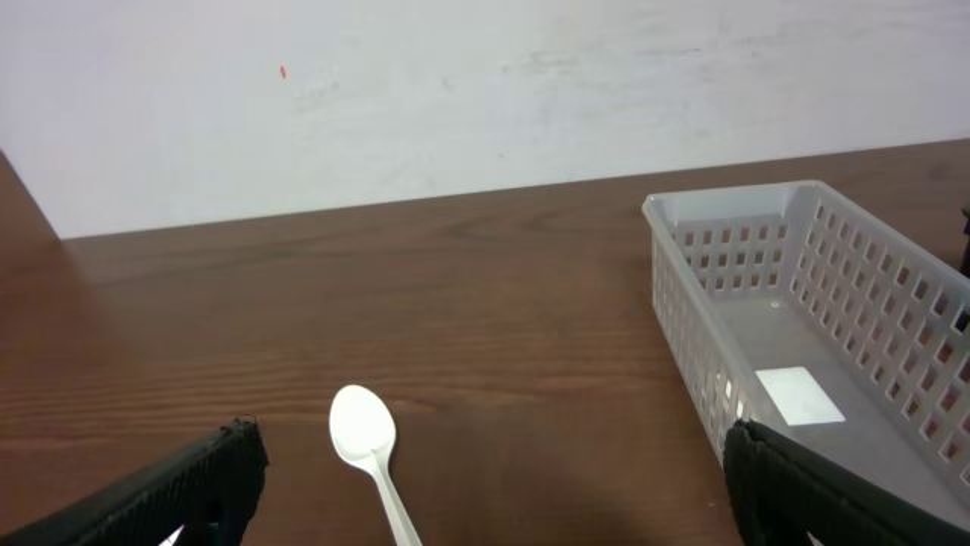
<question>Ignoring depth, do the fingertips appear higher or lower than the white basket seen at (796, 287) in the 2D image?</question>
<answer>lower</answer>
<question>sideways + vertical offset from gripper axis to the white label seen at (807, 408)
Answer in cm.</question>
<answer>18.9 right, 12.7 down</answer>
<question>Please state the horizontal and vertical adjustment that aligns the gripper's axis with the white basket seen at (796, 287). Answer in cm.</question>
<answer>22.0 right, 9.1 down</answer>
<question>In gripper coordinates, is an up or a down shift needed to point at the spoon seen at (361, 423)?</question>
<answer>down</answer>
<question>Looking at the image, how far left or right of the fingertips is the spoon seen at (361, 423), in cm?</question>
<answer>8.0 left</answer>
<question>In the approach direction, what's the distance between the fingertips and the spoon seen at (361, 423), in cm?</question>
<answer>16.7</answer>
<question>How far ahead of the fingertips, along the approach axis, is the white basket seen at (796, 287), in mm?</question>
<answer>240</answer>
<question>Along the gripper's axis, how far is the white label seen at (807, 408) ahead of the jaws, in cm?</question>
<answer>15.4</answer>
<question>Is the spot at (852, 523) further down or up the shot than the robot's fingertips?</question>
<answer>down</answer>
